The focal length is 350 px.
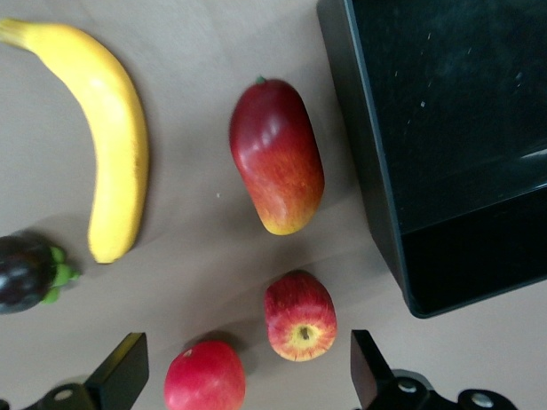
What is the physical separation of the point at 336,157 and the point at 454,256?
0.131 m

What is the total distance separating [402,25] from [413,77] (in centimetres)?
4.1

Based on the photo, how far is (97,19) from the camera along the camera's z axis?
9.71 inches

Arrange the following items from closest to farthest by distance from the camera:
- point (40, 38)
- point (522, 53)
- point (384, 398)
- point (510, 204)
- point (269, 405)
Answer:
point (384, 398)
point (40, 38)
point (522, 53)
point (510, 204)
point (269, 405)

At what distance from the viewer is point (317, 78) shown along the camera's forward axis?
0.276m

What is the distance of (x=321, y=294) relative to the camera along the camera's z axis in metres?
0.300

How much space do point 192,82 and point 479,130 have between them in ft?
0.818

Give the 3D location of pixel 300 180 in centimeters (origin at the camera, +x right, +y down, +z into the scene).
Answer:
(2.0, -1.8, 24.9)

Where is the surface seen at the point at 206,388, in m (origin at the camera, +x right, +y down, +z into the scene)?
(-0.061, 0.166, 0.307)

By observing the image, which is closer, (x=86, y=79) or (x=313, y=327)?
(x=86, y=79)

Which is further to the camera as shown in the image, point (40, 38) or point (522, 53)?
point (522, 53)

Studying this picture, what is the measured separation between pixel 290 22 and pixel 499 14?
165 millimetres

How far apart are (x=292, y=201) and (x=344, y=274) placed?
0.131 m

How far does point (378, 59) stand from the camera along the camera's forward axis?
0.899 feet

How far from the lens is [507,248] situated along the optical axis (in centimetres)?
27.8

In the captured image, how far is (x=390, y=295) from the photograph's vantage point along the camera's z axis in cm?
36.3

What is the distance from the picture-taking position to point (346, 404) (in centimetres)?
41.8

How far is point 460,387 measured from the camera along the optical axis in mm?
426

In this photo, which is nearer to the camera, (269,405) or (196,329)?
(196,329)

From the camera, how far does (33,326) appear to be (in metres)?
0.334

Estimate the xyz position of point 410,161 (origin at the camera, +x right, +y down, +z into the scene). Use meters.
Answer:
(0.123, -0.039, 0.308)

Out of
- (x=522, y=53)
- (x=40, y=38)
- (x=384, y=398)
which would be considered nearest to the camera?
(x=384, y=398)

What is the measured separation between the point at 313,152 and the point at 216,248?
5.32 inches
